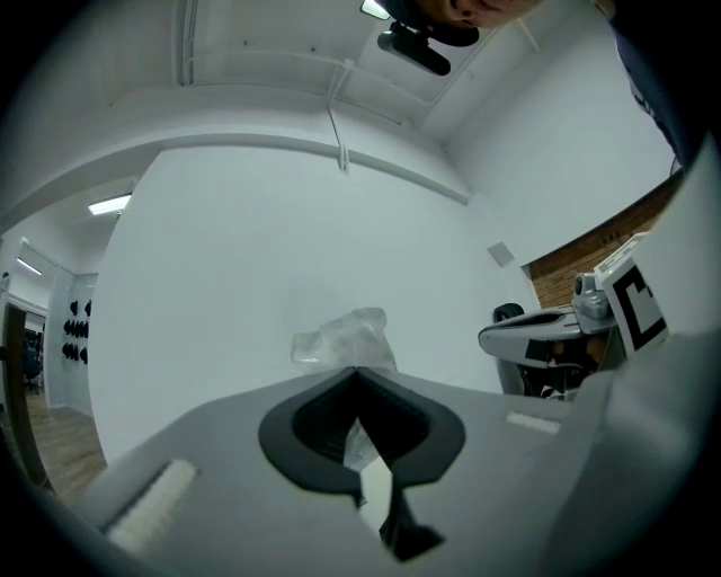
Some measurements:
relative depth the spot at pixel (460,236) wrt the spot at pixel (355,290) = 47.0 cm
lens-to-spot at pixel (233,160) distance = 56.6 cm
the spot at pixel (231,187) vs the spot at pixel (465,372) farther = the spot at pixel (465,372)
distance the spot at pixel (233,160) to the spot at pixel (231,187) = 19.9 cm
viewer distance to the spot at pixel (372,294) = 62.3 cm
the spot at pixel (384,275) depth = 67.5 cm
the spot at pixel (372,294) distance from the spot at pixel (384,275) = 10.6 cm
